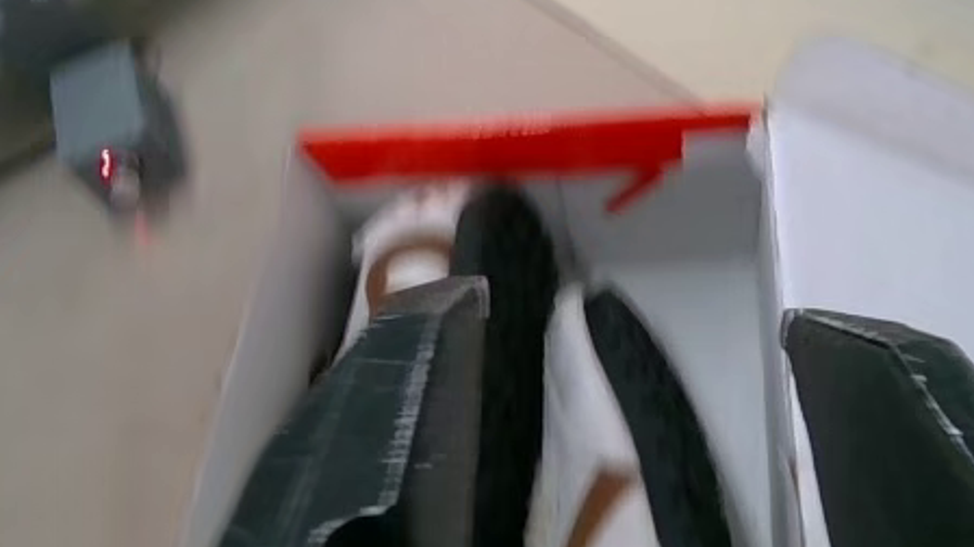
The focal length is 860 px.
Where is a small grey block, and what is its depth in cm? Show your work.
Position in the image: (111, 118)
Edges: (78, 56), (146, 192)
Size in the image = sqrt((146 - 78)^2 + (192 - 56)^2) = 152 px
True size ≈ 6.3 cm
Distance from the camera = focal length * true size / size in the image = 860 * 6.3 / 152 = 35.6 cm
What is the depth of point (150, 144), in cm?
35.6
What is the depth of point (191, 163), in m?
0.369
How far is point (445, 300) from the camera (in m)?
0.084
